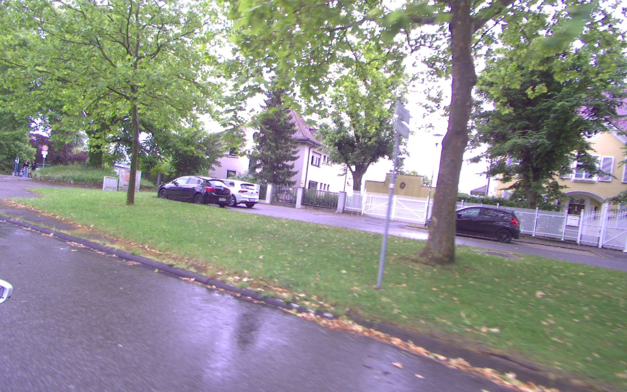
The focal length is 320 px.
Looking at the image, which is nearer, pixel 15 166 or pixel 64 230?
pixel 64 230

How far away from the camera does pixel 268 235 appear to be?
892 centimetres

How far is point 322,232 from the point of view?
33.0 ft

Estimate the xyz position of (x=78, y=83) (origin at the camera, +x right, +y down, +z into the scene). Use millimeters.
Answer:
(-7909, -3920, 10802)

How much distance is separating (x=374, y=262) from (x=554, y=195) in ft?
68.5

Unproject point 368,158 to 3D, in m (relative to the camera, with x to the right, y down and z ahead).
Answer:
(4.08, -3.37, 24.61)

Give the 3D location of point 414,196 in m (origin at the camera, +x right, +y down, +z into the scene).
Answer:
(8.07, -0.67, 26.06)

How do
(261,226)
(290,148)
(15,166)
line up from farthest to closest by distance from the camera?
(15,166), (290,148), (261,226)

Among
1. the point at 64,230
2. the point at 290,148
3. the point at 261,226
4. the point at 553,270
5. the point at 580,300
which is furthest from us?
the point at 290,148

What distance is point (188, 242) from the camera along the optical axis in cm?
732

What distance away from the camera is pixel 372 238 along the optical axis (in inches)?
383

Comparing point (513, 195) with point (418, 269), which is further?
point (513, 195)

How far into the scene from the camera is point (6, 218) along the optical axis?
8.47 metres

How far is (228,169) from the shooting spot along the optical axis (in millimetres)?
36866

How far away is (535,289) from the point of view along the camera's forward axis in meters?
5.85

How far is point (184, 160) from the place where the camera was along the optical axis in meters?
30.9

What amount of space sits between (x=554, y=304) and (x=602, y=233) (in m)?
16.3

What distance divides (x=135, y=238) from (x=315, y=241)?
4300mm

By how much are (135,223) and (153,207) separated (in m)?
4.94

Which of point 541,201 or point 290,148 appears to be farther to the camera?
point 290,148

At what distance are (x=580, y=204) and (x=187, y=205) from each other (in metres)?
29.0

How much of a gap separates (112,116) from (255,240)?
9.29 meters

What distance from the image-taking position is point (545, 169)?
60.5 ft
